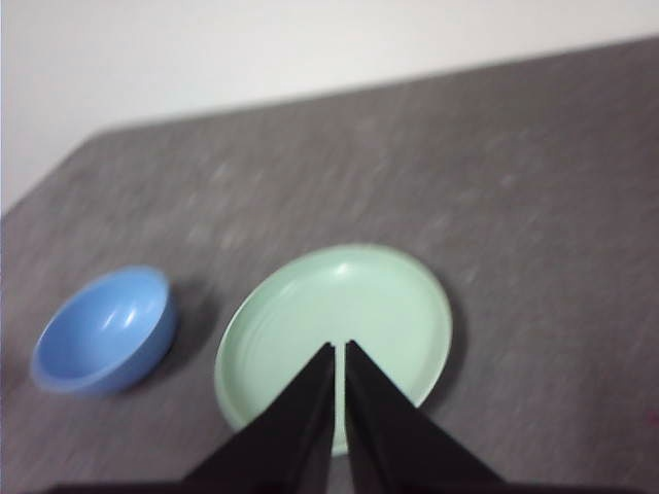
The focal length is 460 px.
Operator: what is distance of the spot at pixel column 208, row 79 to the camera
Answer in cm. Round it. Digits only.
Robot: 80
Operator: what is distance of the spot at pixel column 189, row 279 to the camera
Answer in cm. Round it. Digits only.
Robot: 53
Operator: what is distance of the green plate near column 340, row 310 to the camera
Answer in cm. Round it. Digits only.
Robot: 42
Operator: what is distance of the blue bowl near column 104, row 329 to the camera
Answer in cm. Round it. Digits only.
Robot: 49
